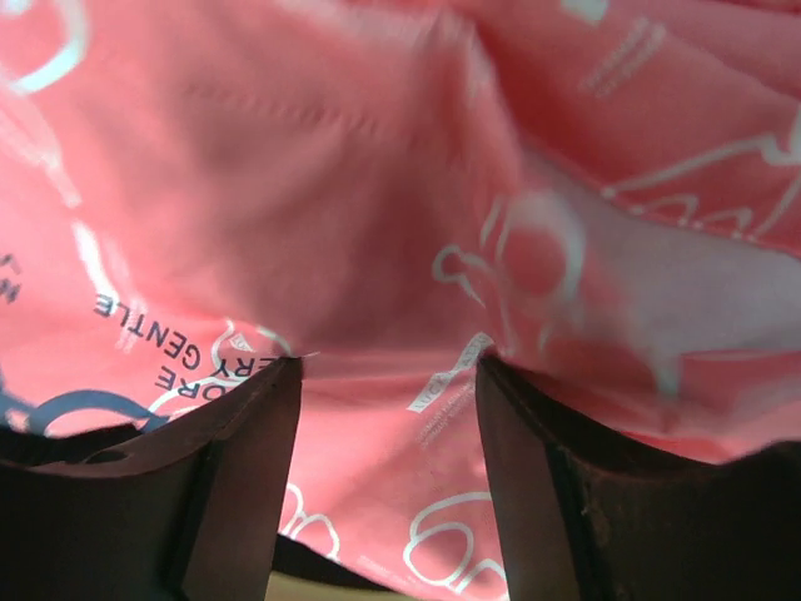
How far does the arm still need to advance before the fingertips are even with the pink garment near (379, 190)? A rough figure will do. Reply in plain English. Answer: Approximately 2 centimetres.
